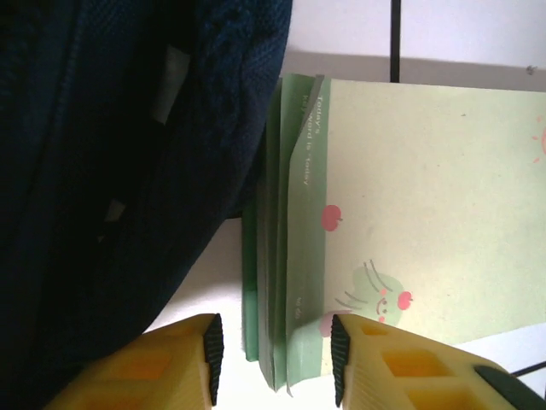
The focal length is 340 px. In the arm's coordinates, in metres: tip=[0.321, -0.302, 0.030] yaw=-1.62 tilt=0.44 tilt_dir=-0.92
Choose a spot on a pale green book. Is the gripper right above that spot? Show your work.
Pale green book: pixel (415, 222)
Where the gripper would land: (274, 327)
Gap right in the image ~ 0.049 m
Gap up in the image ~ 0.025 m
Image right, in the arm's axes = (cos(yaw), sin(yaw)) = (cos(-1.62), sin(-1.62)) = (-0.049, -0.999)
Image up, in the arm's axes = (-sin(yaw), cos(yaw)) = (0.999, -0.049)
Move = gap right * image right + gap up * image up = 0.049 * (-0.049, -0.999) + 0.025 * (0.999, -0.049) = (0.023, -0.050) m
New position = tip + move = (0.321, -0.302) + (0.023, -0.050) = (0.344, -0.352) m
Length of the move = sqrt(0.023**2 + (-0.050)**2) = 0.055 m
Lined up (within 0.02 m)? 0.055 >= 0.02, so no
